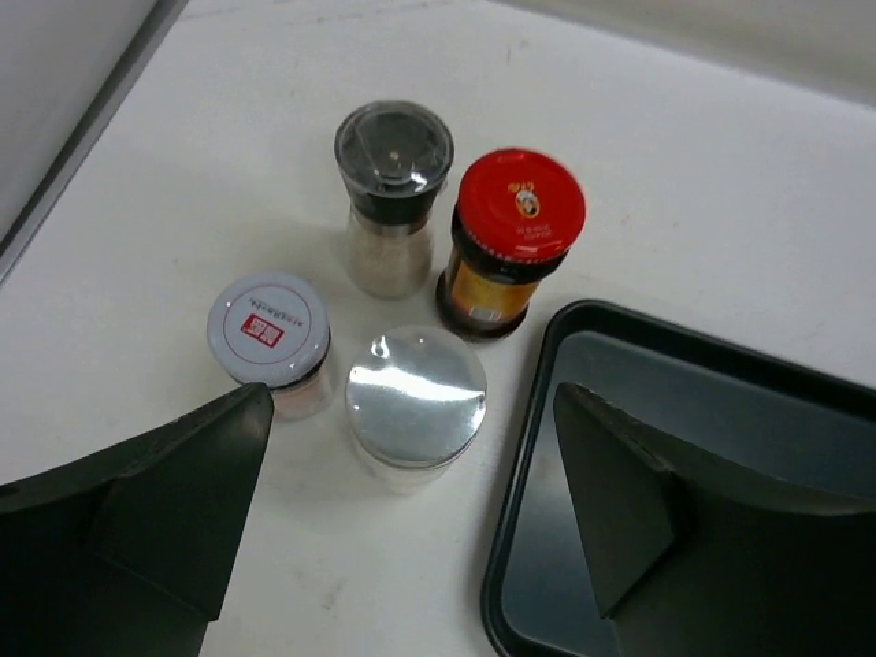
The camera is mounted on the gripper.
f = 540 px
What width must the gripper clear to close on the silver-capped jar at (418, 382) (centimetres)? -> ~6.1 centimetres
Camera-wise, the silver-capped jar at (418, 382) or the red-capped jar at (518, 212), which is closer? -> The silver-capped jar
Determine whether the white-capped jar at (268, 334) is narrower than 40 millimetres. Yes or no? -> No
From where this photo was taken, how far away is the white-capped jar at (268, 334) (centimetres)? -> ~27.1 centimetres
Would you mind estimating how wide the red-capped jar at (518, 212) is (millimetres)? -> ~59 millimetres
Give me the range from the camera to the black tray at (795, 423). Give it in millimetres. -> ~382 millimetres
